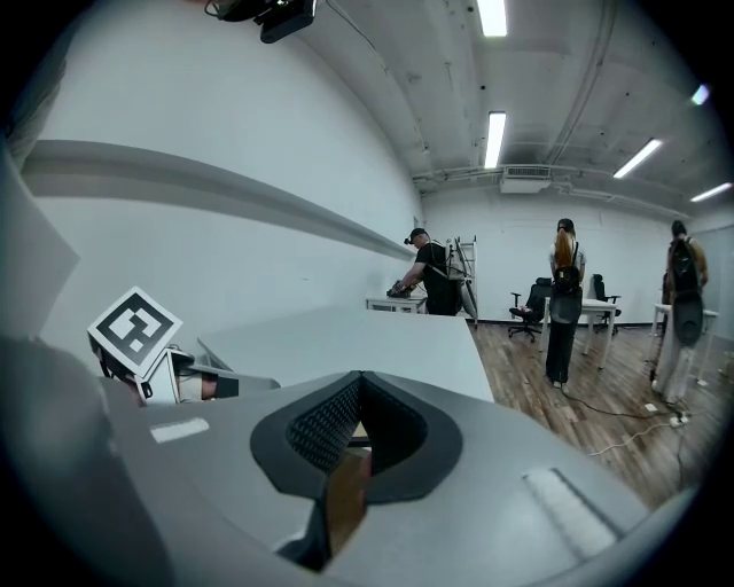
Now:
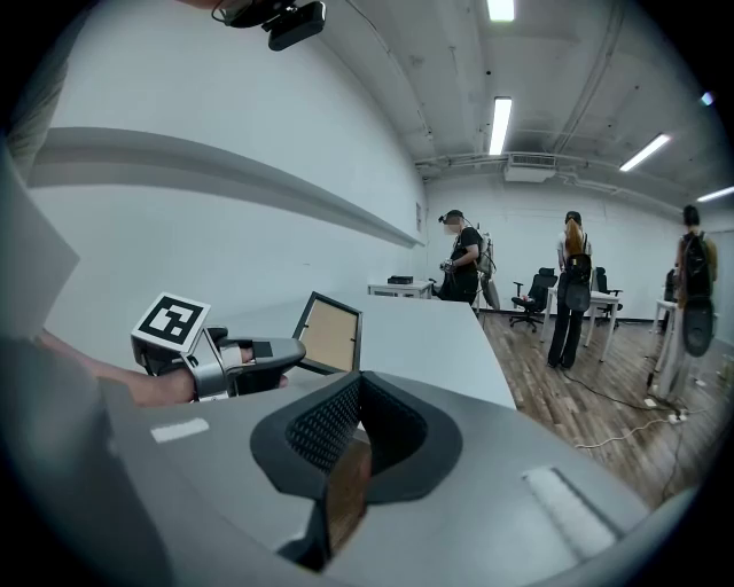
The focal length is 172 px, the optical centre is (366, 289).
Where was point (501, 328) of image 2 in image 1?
[500, 339]
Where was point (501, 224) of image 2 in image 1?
[498, 235]
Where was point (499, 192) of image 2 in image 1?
[495, 203]
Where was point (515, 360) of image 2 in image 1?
[513, 371]
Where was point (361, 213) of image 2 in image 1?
[359, 229]
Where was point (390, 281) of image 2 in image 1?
[388, 294]
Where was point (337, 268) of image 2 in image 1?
[335, 283]
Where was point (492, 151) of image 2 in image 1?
[487, 165]
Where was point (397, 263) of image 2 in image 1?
[395, 276]
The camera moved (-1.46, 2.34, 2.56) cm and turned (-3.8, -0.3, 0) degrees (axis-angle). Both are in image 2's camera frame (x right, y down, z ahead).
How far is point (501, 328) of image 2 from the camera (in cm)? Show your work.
Match in image 1: (500, 339)
Lens distortion: too large to triangulate
Estimated depth ≈ 233.5 cm
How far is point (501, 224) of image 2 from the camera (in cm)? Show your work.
Match in image 1: (498, 235)
Lens distortion: too large to triangulate
Estimated depth ≈ 282.1 cm
